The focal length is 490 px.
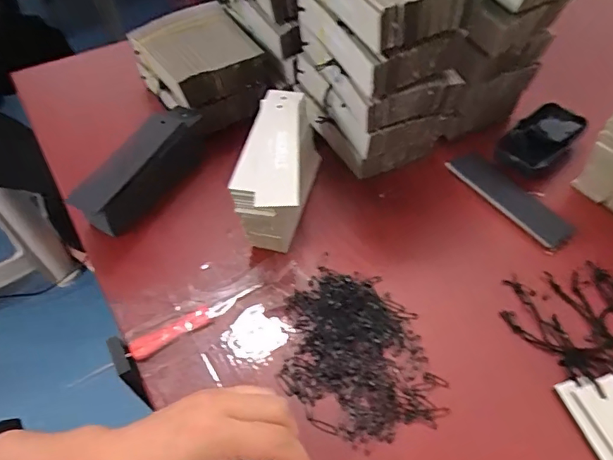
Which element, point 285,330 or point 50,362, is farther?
point 50,362

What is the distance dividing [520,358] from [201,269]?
26.2cm

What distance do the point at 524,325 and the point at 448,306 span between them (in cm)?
5.9

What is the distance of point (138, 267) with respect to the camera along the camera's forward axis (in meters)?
0.415

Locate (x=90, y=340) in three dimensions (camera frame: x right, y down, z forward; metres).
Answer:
(-0.571, 0.292, 1.299)

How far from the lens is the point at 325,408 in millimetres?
344

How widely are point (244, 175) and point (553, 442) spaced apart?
0.287 meters

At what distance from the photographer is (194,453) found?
10.57 inches

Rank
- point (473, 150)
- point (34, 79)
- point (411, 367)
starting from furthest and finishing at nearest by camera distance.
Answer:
point (34, 79) > point (473, 150) > point (411, 367)

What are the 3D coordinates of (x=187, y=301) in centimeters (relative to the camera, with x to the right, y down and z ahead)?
(-9.6, 5.8, 39.7)

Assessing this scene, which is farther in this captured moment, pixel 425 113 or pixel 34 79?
pixel 34 79

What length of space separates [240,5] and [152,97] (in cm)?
15.8

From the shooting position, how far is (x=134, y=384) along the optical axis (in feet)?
1.168

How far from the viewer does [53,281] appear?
1253mm

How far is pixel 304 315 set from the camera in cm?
39.0

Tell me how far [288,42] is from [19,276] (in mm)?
1061

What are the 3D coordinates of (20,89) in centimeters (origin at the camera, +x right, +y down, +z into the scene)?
(-36.8, -18.0, 63.2)

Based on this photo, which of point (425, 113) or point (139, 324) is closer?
point (139, 324)

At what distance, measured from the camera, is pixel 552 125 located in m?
0.507

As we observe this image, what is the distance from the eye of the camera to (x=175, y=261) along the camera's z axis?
1.381 feet

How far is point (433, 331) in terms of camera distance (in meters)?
0.383

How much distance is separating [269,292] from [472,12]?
267 mm

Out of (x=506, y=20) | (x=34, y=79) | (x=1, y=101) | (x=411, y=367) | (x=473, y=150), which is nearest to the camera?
(x=411, y=367)
